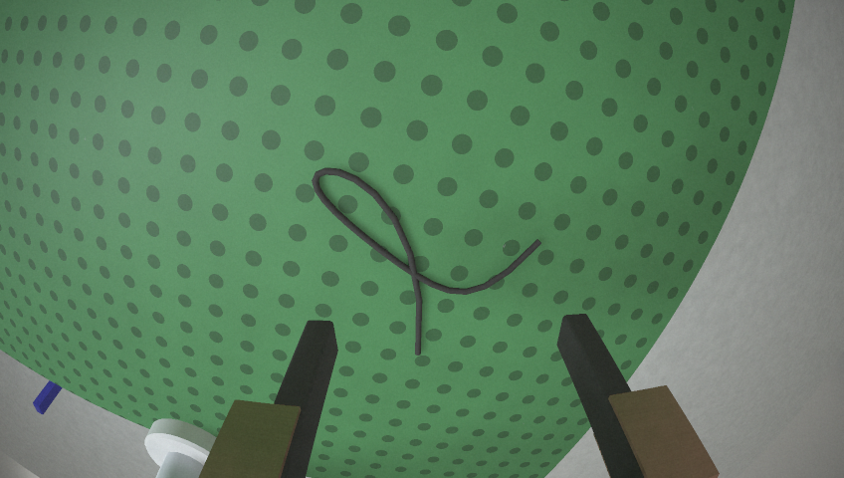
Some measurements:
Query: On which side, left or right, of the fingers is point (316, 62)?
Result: I'm going with left.
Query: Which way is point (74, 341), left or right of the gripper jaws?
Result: Point (74, 341)? left.
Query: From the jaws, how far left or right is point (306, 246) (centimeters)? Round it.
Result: Maybe 7 centimeters left.
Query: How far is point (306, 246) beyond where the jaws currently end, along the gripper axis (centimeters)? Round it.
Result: Looks like 6 centimeters.
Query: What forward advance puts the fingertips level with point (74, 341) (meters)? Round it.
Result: Point (74, 341) is 0.05 meters ahead.
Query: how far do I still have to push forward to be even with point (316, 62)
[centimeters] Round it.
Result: Still 6 centimeters.
